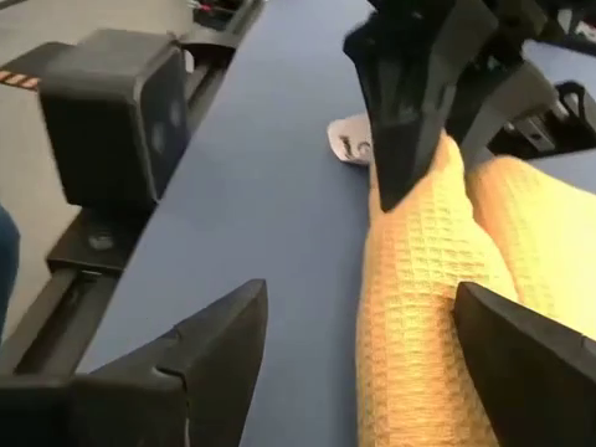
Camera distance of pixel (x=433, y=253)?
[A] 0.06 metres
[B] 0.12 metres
B

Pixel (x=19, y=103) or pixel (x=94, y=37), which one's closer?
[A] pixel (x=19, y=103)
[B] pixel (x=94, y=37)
B

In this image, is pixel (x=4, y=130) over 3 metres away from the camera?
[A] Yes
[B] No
B

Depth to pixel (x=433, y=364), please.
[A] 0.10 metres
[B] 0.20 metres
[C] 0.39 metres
A

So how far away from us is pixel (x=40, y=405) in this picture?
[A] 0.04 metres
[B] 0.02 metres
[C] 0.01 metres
A

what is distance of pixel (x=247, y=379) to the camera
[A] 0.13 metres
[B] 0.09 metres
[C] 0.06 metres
B

